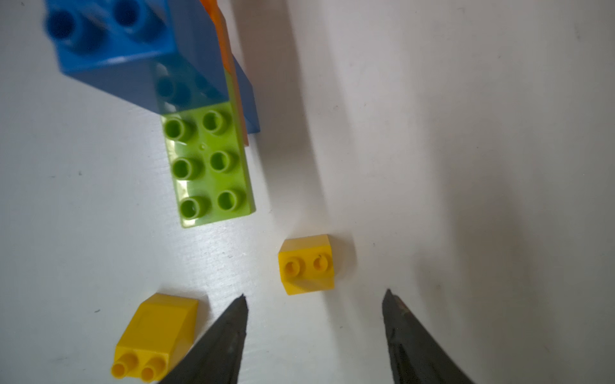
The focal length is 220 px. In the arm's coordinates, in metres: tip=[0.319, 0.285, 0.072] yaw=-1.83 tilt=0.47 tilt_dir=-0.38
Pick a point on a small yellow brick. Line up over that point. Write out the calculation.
Small yellow brick: at (308, 264)
Going straight down, the gripper lands at: (307, 281)
Gap right in the image ≈ 0.001 m
Gap up in the image ≈ 0.009 m
Image right, in the arm's axes = (cos(yaw), sin(yaw)) = (cos(-1.83), sin(-1.83)) = (-0.256, -0.967)
Image up, in the arm's axes = (-sin(yaw), cos(yaw)) = (0.967, -0.256)
Move = gap right × image right + gap up × image up = 0.001 × (-0.256, -0.967) + 0.009 × (0.967, -0.256) = (0.008, -0.003) m
Target = tip + move = (0.319, 0.285) + (0.008, -0.003) = (0.327, 0.282) m
Length of the move = √(0.008² + (-0.003)²) = 0.009 m
Lined up to begin with (within 0.02 m)? 0.009 < 0.02, so yes
